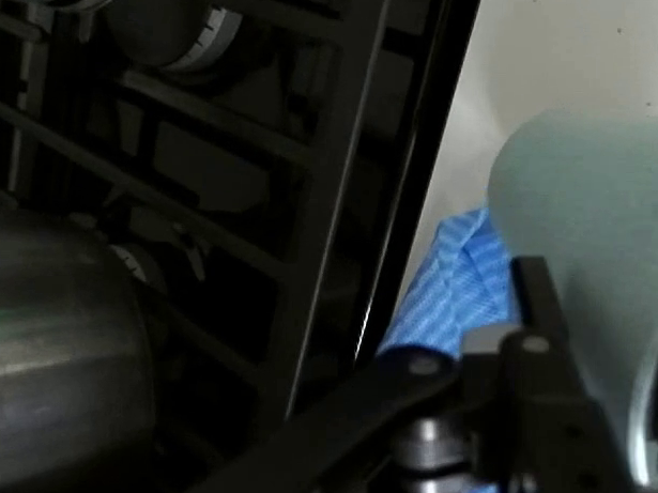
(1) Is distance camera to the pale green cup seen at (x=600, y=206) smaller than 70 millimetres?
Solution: No
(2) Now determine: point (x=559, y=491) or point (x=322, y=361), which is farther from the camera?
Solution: Point (x=322, y=361)
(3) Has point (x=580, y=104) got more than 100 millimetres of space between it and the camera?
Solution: Yes
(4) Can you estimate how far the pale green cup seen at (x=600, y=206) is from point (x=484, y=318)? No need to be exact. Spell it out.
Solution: One hundred thirty-seven millimetres
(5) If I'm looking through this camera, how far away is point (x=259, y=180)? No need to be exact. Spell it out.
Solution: Three hundred ninety-seven millimetres
